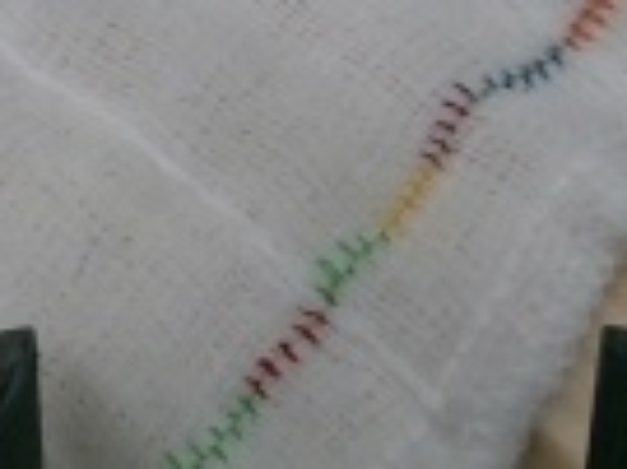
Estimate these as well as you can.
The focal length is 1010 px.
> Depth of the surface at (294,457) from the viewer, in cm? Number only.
11.0
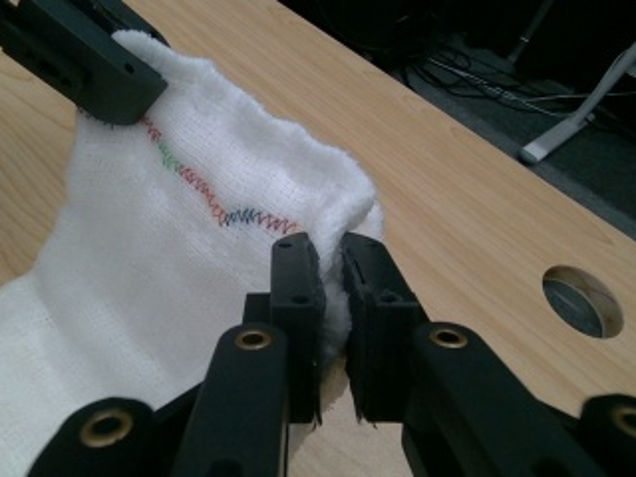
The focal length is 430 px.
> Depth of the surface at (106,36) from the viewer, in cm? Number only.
11.7
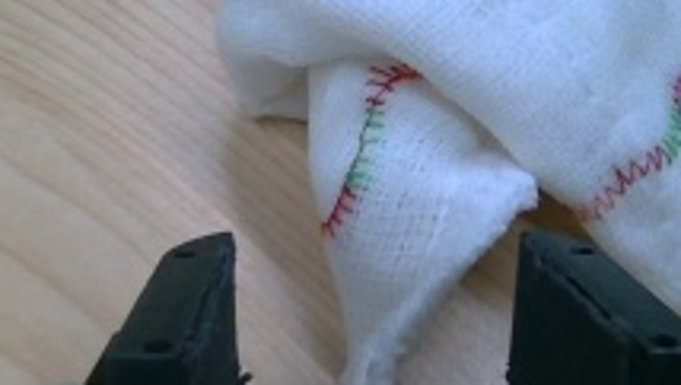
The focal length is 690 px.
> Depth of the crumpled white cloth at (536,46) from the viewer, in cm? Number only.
9.6
